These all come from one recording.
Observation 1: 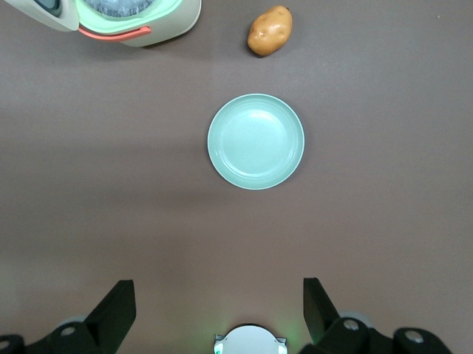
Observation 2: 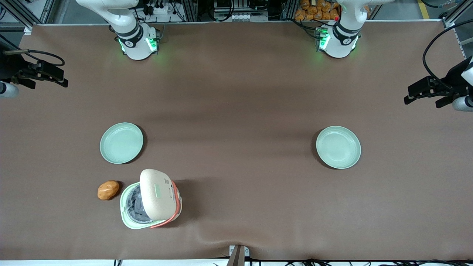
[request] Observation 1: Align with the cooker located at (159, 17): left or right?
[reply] Left.
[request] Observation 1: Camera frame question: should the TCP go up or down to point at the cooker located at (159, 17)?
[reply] Up.
